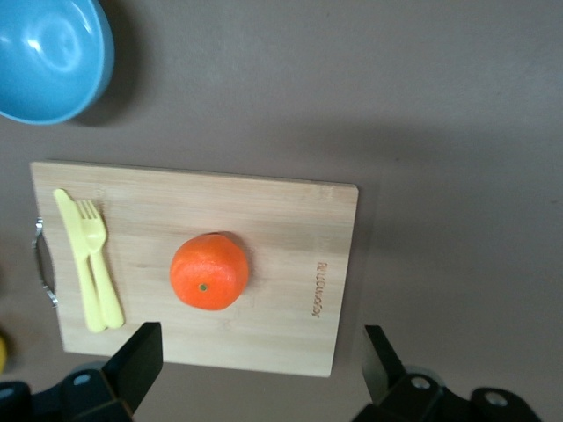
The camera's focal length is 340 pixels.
<question>What's the depth of point (508, 274) in this frame? Roughly is fine. Don't use digits.</question>
<answer>thirty-seven centimetres</answer>
<question>Work out how far point (42, 100) is from the camera's viewpoint. Roughly is fine. Don't use digits.</question>
<answer>thirty-one centimetres</answer>
<question>What is the distance between point (42, 100) and point (219, 50), measured point to point? Roughly is fine. Don't use digits.</question>
<answer>seventeen centimetres</answer>
<question>Compute the norm of the vector from point (546, 123) to point (508, 274). Roughly is fine. Don't use digits.</question>
<answer>sixteen centimetres</answer>
<question>Would you say point (133, 272) or point (546, 123) is farther from the camera?</question>
<answer>point (133, 272)</answer>
<question>Tell me the distance from the camera to point (146, 374). Roughly is fine. Don't use digits.</question>
<answer>thirteen centimetres</answer>
